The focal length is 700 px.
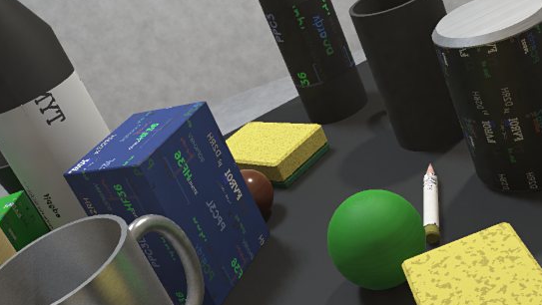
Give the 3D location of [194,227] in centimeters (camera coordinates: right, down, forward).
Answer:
(-4.8, 4.7, 44.6)

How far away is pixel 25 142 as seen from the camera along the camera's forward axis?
508 millimetres

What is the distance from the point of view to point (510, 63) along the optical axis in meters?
0.384

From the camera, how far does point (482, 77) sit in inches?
15.51

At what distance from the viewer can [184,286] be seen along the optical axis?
1.510ft

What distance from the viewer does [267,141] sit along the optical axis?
596 mm

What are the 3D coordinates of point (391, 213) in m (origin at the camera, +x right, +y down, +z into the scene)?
(0.066, 0.033, 0.379)

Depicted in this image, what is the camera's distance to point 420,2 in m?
0.473

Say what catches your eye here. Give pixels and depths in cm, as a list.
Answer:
- mug (408,61): 48.9 cm
- bottle (297,6): 58.8 cm
- sponge (277,150): 57.2 cm
- box (179,187): 43.8 cm

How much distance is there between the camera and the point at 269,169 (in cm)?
56.1

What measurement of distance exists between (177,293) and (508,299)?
23.4 centimetres

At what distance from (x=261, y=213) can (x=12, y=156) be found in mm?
186

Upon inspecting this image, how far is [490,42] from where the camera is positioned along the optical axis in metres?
0.380

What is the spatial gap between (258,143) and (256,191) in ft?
0.303

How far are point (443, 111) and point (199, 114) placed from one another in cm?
18.0
